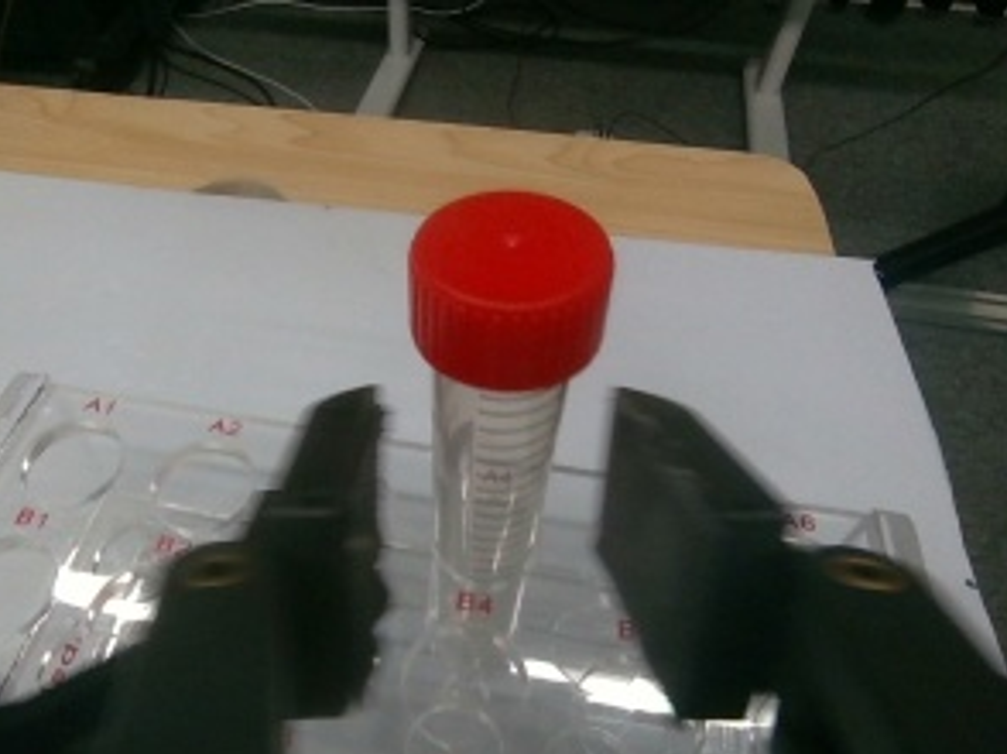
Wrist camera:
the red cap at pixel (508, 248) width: 1.9 cm
